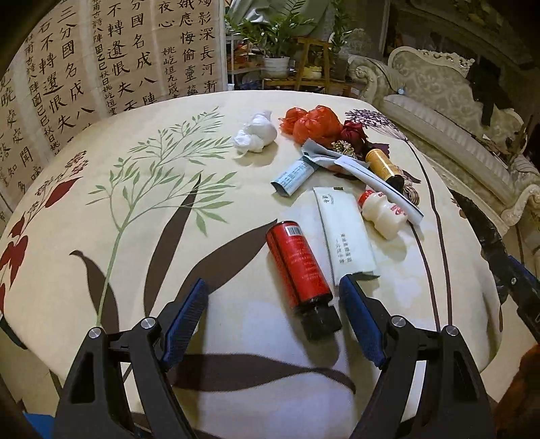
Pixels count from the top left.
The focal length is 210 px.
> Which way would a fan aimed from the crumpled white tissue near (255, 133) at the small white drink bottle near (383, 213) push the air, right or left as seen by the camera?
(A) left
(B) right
B
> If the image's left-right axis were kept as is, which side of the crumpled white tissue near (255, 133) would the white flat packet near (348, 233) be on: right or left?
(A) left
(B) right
B
